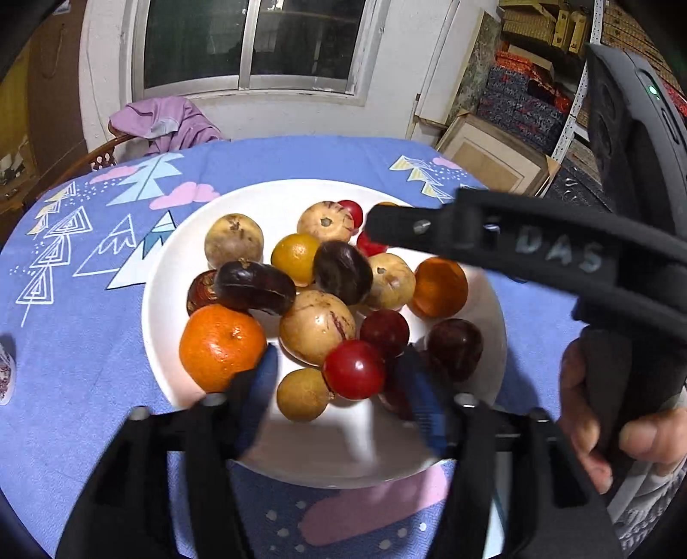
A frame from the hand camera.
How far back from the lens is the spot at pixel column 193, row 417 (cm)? Somewhere near 6.6 cm.
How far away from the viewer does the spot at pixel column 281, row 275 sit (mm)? Roughly 128 mm from the viewpoint.
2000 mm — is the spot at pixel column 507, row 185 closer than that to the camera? yes
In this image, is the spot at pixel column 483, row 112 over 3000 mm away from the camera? no
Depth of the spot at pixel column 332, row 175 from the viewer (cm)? Maybe 33.8 cm.
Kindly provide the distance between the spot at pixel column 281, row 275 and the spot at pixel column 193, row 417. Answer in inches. Estimated: 3.1 in.
